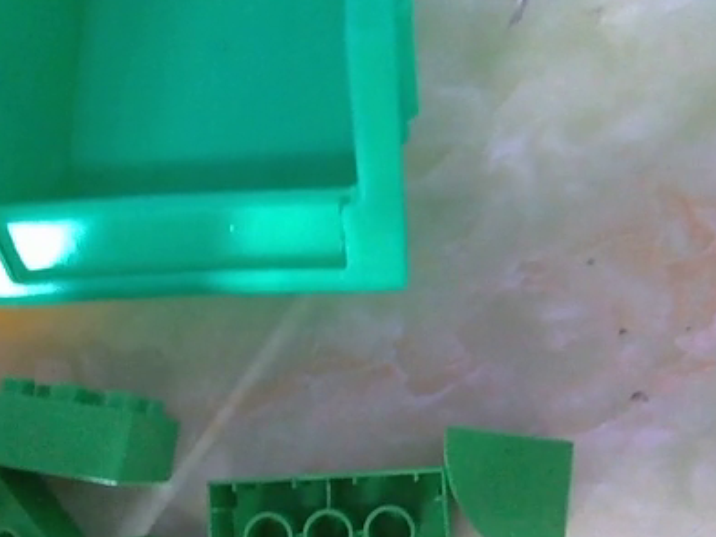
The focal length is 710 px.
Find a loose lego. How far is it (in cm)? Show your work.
Position in the image: (66, 431)
Opposite edges: (62, 477), (75, 387)
Apparent size = √((75 - 62)² + (477 - 387)²) = 91 px
Physical size ≈ 2.5 cm
Distance from the camera = focal length × physical size / apparent size = 710 × 2.5 / 91 = 19.5 cm
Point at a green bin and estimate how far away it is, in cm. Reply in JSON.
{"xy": [379, 130], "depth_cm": 15.8}
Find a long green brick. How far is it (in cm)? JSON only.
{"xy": [329, 536], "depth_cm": 18.9}
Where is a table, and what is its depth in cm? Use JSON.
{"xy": [715, 276], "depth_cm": 20.6}
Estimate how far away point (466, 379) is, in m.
0.209
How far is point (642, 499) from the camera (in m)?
0.198
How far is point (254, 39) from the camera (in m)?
0.232
